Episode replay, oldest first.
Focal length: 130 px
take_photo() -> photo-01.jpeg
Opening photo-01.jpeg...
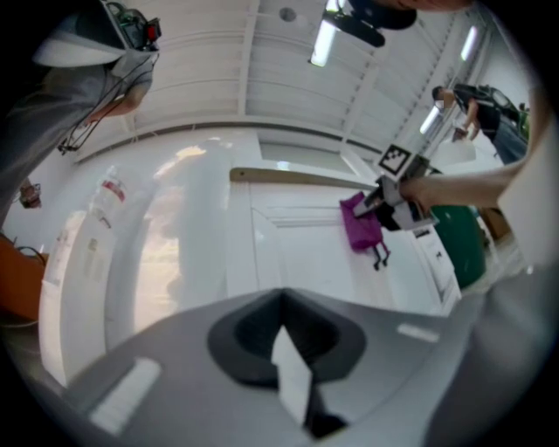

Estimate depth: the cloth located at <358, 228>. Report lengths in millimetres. Depth: 278 millimeters.
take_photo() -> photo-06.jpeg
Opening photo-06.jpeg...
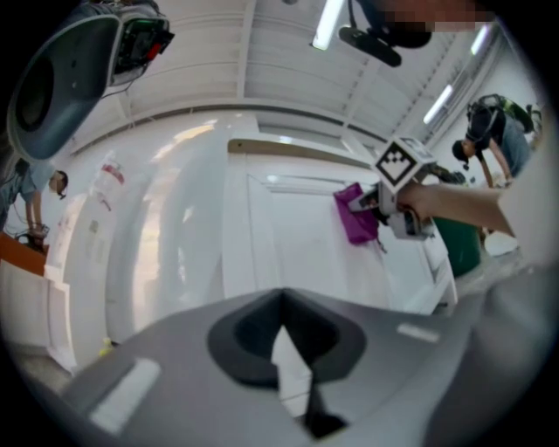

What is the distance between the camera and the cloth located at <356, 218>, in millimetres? Looks like 280 millimeters.
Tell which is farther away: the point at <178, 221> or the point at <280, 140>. The point at <178, 221> is deeper.
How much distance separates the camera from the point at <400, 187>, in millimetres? I'd say 148 millimeters.
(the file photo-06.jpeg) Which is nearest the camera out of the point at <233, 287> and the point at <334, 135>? The point at <233, 287> is nearer the lens.
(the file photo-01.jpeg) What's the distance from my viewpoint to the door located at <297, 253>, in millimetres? Looks like 256 millimeters.
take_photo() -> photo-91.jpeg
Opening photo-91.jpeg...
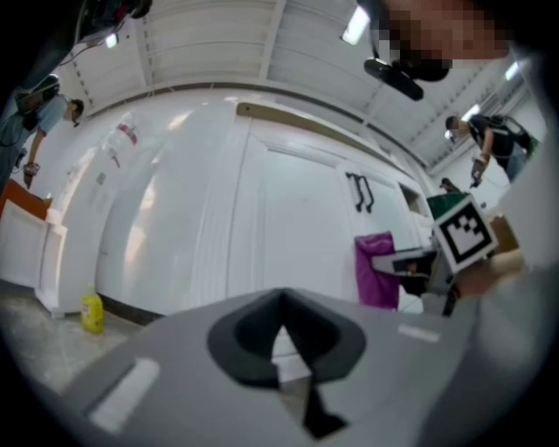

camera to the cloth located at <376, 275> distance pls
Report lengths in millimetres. Maybe 190 millimeters.
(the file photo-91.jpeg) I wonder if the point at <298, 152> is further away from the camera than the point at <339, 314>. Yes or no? yes
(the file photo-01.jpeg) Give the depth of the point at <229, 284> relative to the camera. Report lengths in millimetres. Estimated at 194 millimeters.
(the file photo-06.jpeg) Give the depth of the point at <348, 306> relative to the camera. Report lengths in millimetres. The depth is 72 millimeters.
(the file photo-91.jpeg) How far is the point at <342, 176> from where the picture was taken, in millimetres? Depth: 320 millimeters.
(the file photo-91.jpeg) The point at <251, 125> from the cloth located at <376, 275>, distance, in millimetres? About 446 millimeters.
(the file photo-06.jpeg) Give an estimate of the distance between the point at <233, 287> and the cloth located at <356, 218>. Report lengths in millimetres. Best guess: 288 millimeters.
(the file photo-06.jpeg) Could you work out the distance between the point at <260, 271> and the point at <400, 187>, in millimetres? Roughly 250 millimeters.
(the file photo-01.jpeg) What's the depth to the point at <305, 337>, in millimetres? It's 76 millimeters away.
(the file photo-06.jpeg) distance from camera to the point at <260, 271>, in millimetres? I'd say 207 millimeters.
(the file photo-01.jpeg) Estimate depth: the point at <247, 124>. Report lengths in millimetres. I'd estimate 1733 millimeters.
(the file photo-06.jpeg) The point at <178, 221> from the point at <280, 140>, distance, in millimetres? 744 millimeters
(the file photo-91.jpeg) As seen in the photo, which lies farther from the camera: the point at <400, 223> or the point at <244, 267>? That would be the point at <400, 223>.
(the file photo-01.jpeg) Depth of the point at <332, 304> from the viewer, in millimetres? It's about 76 millimeters away.
